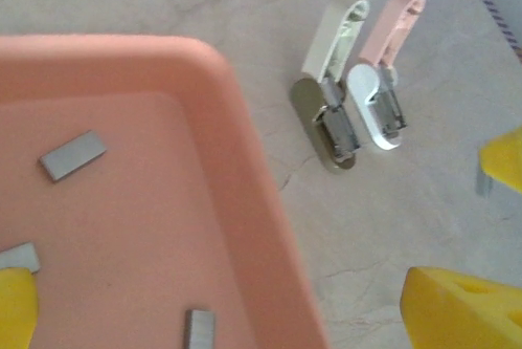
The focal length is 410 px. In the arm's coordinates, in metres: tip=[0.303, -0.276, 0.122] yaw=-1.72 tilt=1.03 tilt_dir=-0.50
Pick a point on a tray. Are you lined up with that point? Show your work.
Tray: pixel (248, 196)
Where the gripper would land if lowered straight down: (96, 317)
Gap right in the picture: about 0.057 m
Gap up in the picture: about 0.053 m
Picture right, in the arm's axes = (cos(yaw), sin(yaw)) = (cos(-1.72), sin(-1.72)) = (-0.149, -0.989)
Picture up, in the arm's axes = (-sin(yaw), cos(yaw)) = (0.989, -0.149)
Move = gap right * picture right + gap up * picture up = 0.057 * (-0.149, -0.989) + 0.053 * (0.989, -0.149) = (0.044, -0.064) m
New position = tip + move = (0.303, -0.276) + (0.044, -0.064) = (0.347, -0.340) m
Length of the move = sqrt(0.044^2 + (-0.064)^2) = 0.078 m
Lined up (within 0.02 m)? 0.078 >= 0.02, so no
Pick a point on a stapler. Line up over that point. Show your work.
Stapler: pixel (363, 79)
Where the gripper would land if lowered straight down: (96, 317)
Gap right in the picture: about 0.169 m
Gap up in the picture: about 0.164 m
Picture right, in the arm's axes = (cos(yaw), sin(yaw)) = (cos(-1.72), sin(-1.72)) = (-0.149, -0.989)
Picture up, in the arm's axes = (-sin(yaw), cos(yaw)) = (0.989, -0.149)
Move = gap right * picture right + gap up * picture up = 0.169 * (-0.149, -0.989) + 0.164 * (0.989, -0.149) = (0.137, -0.192) m
New position = tip + move = (0.303, -0.276) + (0.137, -0.192) = (0.440, -0.468) m
Length of the move = sqrt(0.137^2 + (-0.192)^2) = 0.236 m
Lined up before the move (within 0.02 m)? 0.236 >= 0.02, so no
